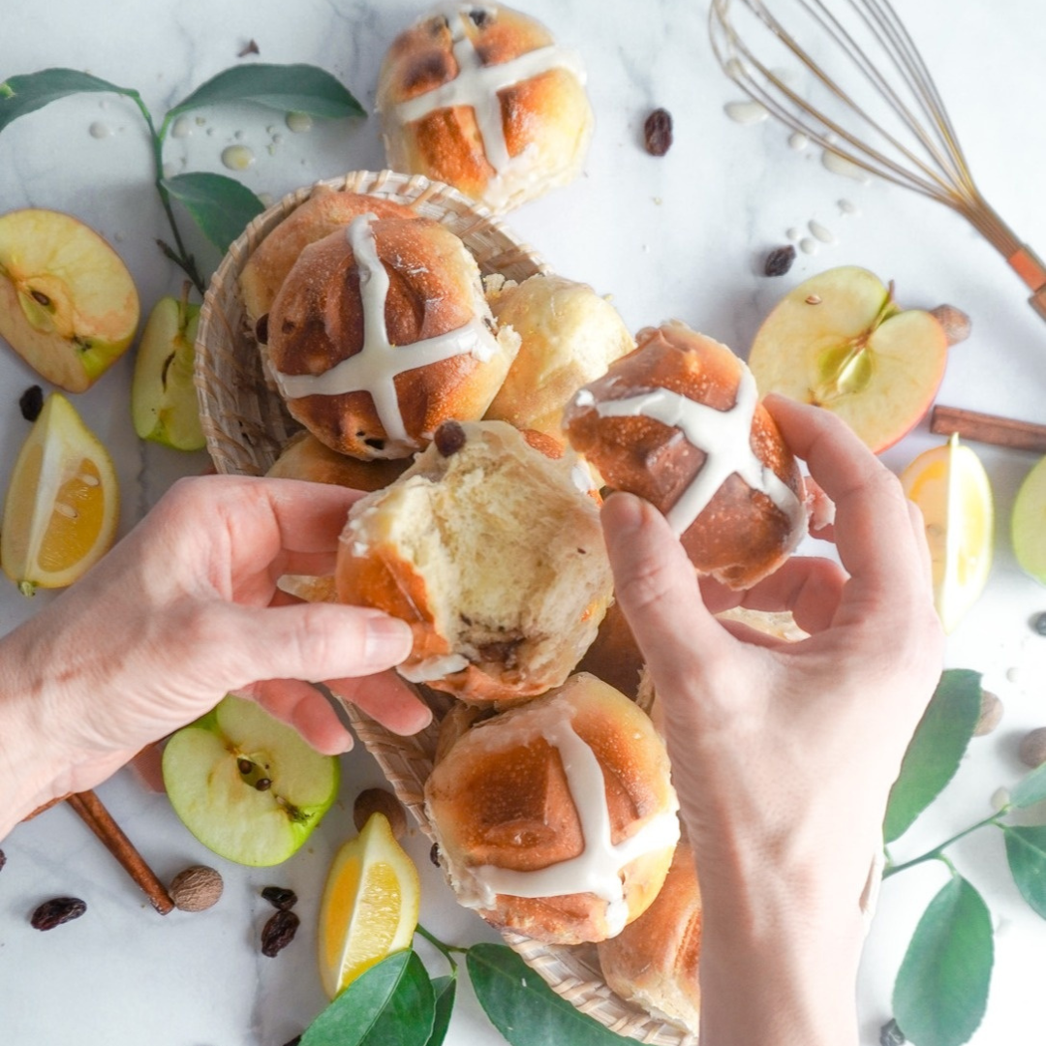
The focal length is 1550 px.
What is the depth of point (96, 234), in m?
0.545
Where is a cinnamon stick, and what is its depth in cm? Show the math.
Pixel: (120, 847)
Edge pixels: (76, 792), (170, 909)
Apparent size = √((170 - 76)² + (909 - 792)²) = 150 px
True size ≈ 5.3 cm
Distance from the camera = focal length · true size / apparent size = 1550 · 5.3 / 150 = 54.8 cm
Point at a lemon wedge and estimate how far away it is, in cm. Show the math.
Pixel: (953, 523)
Edge pixels: (949, 440), (953, 630)
Apparent size = √((953 - 949)² + (630 - 440)²) = 190 px
True size ≈ 7.1 cm
Distance from the camera = focal length · true size / apparent size = 1550 · 7.1 / 190 = 57.9 cm
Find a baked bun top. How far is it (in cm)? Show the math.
Pixel: (483, 564)
Edge pixels: (425, 451), (546, 690)
Apparent size = √((546 - 425)² + (690 - 451)²) = 268 px
True size ≈ 7.8 cm
Distance from the camera = focal length · true size / apparent size = 1550 · 7.8 / 268 = 45.1 cm
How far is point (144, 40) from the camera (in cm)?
56.6
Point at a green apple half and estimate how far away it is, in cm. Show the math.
Pixel: (852, 353)
Edge pixels: (767, 318), (937, 391)
Apparent size = √((937 - 767)² + (391 - 318)²) = 185 px
True size ≈ 6.9 cm
Distance from the camera = focal length · true size / apparent size = 1550 · 6.9 / 185 = 57.8 cm
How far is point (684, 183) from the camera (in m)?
0.586
